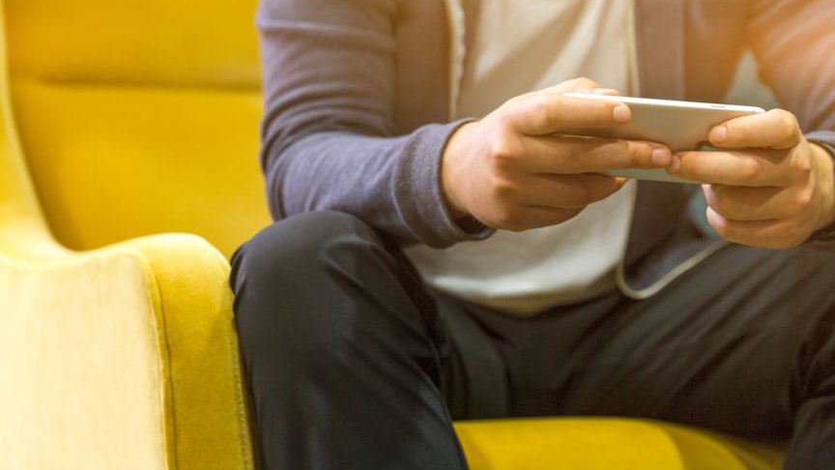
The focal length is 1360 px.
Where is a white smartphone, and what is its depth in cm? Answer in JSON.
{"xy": [667, 126], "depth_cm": 97.4}
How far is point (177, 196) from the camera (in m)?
1.63
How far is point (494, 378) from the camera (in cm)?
122.6
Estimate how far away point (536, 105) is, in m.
0.97
